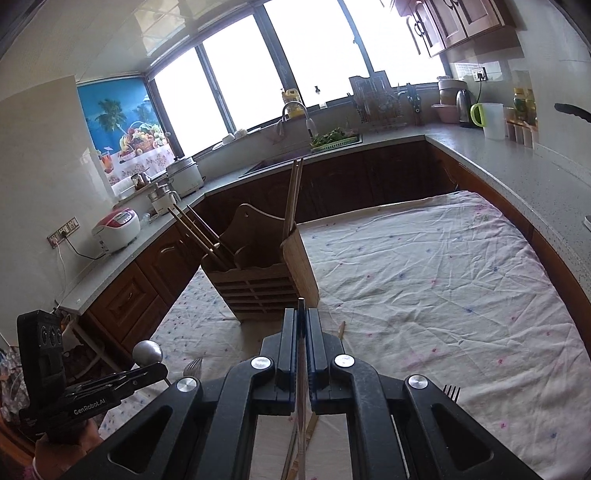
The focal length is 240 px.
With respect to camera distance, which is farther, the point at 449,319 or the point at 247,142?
the point at 247,142

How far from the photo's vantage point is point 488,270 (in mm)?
296

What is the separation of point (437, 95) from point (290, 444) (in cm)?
189.0

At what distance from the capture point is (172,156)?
2161 millimetres

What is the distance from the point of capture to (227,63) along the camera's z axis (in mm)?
1697

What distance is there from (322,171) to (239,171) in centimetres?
82.0

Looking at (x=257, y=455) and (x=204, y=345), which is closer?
(x=257, y=455)

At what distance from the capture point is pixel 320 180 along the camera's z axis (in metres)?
1.34

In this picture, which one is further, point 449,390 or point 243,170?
point 243,170

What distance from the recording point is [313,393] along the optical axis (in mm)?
66

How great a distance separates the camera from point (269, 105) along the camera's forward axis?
185.8 centimetres

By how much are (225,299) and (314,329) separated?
12.50 inches

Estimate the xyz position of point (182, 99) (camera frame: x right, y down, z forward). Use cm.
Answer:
(-114.2, -143.5, 194.2)

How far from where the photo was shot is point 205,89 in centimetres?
185.6

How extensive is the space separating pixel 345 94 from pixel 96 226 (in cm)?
198.9

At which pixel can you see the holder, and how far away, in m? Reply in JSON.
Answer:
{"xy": [262, 286], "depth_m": 0.338}

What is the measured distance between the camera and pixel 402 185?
4.005 ft

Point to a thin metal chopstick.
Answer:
[301,395]

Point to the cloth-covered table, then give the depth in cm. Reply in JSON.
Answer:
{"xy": [449, 282], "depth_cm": 31.5}

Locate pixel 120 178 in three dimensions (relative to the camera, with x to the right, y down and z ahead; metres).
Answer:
(-1.440, -0.531, 1.561)
